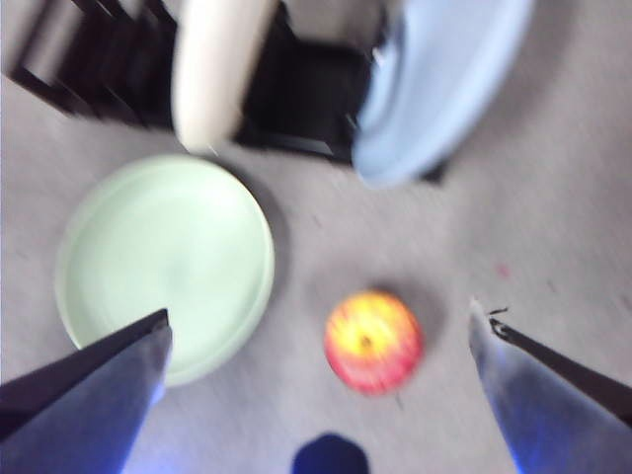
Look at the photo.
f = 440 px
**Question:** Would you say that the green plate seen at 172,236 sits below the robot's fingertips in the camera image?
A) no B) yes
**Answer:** A) no

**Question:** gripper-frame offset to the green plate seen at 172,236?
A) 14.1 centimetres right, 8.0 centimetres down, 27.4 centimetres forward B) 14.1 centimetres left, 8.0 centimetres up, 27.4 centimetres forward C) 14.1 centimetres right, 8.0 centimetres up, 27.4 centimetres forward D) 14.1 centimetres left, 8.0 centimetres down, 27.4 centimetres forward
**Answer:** D) 14.1 centimetres left, 8.0 centimetres down, 27.4 centimetres forward

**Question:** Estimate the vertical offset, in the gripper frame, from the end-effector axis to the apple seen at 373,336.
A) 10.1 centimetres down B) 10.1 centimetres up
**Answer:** A) 10.1 centimetres down

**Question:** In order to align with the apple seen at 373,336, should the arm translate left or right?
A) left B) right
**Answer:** B) right

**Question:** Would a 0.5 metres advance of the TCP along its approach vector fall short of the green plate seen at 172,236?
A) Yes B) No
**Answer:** B) No

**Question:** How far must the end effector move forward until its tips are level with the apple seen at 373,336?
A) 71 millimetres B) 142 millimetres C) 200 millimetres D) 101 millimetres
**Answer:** B) 142 millimetres

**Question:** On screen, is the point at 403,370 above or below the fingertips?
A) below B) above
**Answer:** A) below

